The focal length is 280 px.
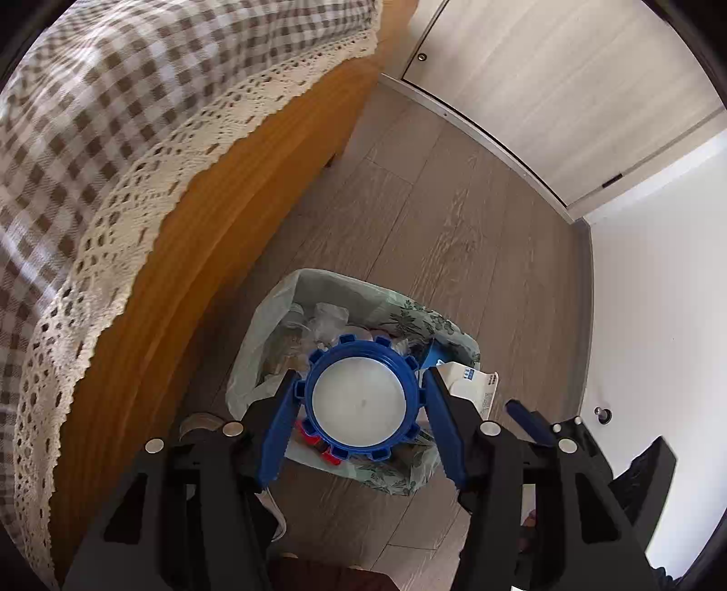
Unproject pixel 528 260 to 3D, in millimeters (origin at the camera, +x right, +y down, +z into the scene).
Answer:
(498, -133, 712)

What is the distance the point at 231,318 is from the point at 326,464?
0.30m

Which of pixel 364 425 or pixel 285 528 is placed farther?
pixel 285 528

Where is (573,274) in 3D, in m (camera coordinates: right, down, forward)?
(0.771, -0.112, 0.793)

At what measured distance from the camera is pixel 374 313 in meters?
0.36

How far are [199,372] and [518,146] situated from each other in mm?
1101

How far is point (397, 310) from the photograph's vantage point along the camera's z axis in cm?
34.2

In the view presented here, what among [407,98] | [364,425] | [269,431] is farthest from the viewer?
[407,98]

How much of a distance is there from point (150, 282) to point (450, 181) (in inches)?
29.00

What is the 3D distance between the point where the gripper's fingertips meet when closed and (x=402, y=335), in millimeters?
257

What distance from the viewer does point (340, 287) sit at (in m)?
0.32

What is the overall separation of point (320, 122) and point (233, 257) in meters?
0.19

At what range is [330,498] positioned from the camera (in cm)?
41.7

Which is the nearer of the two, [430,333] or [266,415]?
[266,415]

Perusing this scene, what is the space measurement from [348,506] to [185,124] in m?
0.56

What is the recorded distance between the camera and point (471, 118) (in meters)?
0.74

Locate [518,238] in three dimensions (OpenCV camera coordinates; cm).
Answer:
(47.0, -20.0, 72.1)

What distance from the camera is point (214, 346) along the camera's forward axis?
1.383 feet

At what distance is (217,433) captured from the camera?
70 mm

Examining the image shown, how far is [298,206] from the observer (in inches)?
20.79

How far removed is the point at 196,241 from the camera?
0.18 metres

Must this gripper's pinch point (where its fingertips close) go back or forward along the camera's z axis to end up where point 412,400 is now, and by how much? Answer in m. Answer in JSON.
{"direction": "back", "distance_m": 0.029}

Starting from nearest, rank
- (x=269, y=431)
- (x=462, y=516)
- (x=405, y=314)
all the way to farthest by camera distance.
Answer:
(x=269, y=431)
(x=405, y=314)
(x=462, y=516)

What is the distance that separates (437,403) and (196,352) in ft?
1.08

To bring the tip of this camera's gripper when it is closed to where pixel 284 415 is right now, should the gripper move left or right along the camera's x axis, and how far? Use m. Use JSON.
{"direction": "left", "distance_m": 0.026}

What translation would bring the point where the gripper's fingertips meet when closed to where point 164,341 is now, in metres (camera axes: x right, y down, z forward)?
(-0.169, -0.004, 0.068)

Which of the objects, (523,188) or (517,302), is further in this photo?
(523,188)
